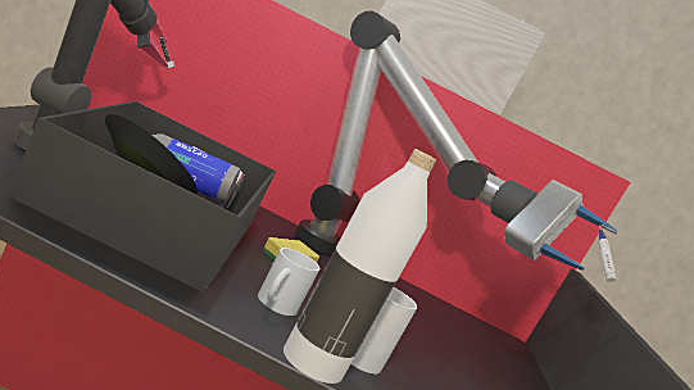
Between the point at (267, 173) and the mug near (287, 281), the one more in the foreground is the mug near (287, 281).
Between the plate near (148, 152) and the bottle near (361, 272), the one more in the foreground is the bottle.
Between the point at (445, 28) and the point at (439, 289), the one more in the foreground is the point at (439, 289).
